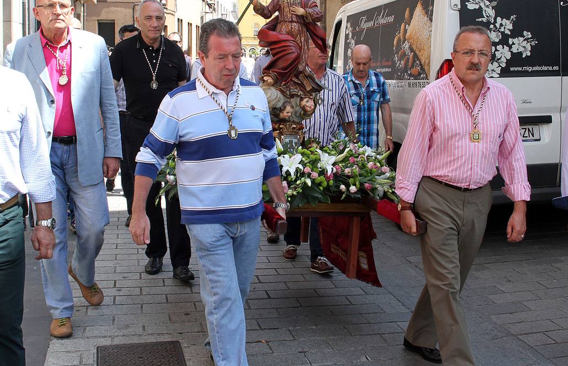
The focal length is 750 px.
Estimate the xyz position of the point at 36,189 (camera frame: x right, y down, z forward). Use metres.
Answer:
(-1.14, 0.03, 3.51)

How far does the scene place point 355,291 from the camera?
5.87 meters

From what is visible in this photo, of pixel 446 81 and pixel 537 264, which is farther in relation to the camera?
pixel 537 264

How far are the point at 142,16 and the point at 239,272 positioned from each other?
2916 millimetres

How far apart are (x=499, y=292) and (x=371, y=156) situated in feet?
5.70

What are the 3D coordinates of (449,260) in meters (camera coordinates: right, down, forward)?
(0.89, 0.42, 4.02)

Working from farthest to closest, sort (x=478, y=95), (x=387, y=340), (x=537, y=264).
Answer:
(x=537, y=264) → (x=387, y=340) → (x=478, y=95)

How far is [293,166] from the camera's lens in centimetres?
468

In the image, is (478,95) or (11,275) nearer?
(11,275)

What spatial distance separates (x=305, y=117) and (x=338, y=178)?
0.78 metres

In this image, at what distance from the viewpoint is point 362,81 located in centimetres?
772

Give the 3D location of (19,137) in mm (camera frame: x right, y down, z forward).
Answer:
(-1198, -206, 3433)

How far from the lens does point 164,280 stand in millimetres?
6106

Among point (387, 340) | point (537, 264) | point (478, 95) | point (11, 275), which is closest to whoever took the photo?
point (11, 275)

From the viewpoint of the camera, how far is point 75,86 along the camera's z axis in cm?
477

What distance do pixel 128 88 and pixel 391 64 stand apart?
11.2ft

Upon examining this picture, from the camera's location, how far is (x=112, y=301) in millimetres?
5526

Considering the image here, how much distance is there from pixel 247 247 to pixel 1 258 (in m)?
1.19

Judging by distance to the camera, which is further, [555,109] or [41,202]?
[555,109]

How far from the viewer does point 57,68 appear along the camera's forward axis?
4.75m

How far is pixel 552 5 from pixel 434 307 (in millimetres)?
4058

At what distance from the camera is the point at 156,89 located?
238 inches

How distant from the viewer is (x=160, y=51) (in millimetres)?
6142
